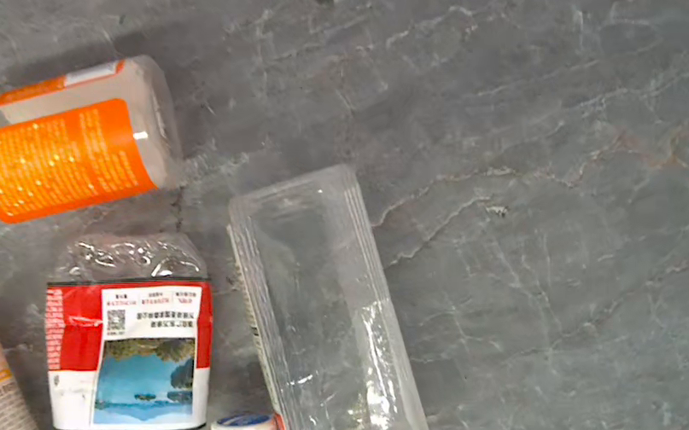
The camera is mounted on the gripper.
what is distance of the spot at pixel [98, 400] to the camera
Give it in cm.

Looks like 23.7 cm.

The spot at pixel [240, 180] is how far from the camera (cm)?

Roughly 29.9 cm from the viewpoint.

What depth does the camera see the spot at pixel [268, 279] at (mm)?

240 mm from the camera.

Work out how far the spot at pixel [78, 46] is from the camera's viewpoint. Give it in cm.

29.2 cm.

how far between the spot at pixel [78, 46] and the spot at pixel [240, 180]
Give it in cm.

Looks like 11.2 cm.

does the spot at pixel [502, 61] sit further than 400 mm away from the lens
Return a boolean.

false

